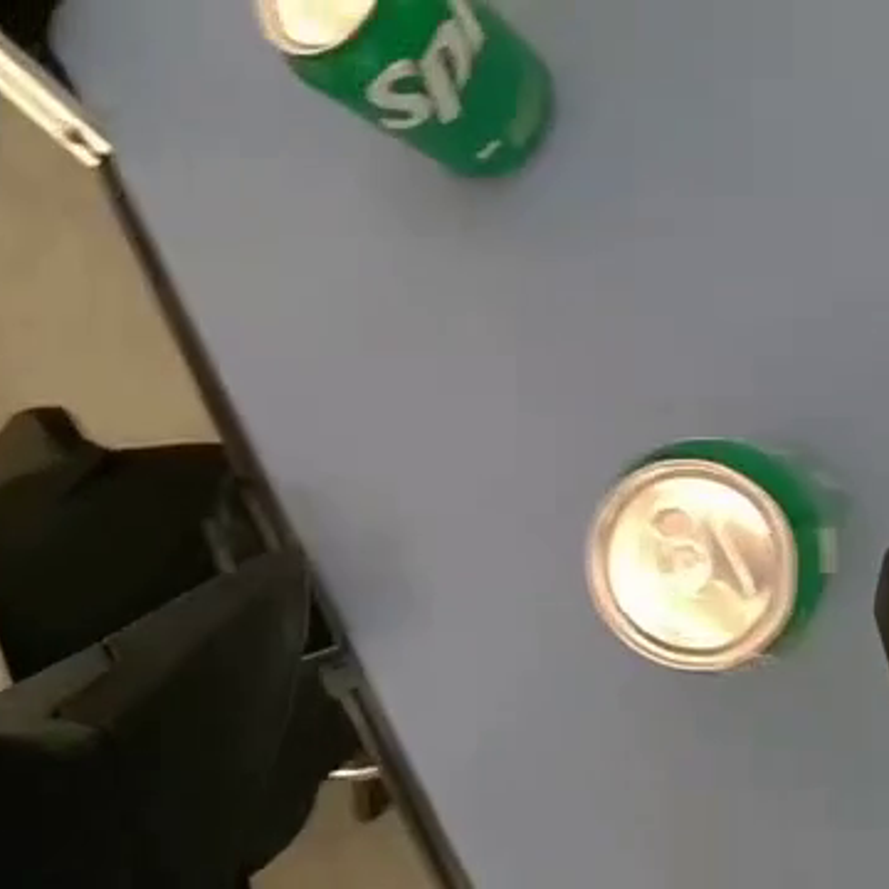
Compared with the fingertips, the can at 709,539 sits off to the side by 1.4 inches to the right.
Projected onto the approach axis, the distance from the fingertips to the can at 709,539 comes to 3.0 inches.
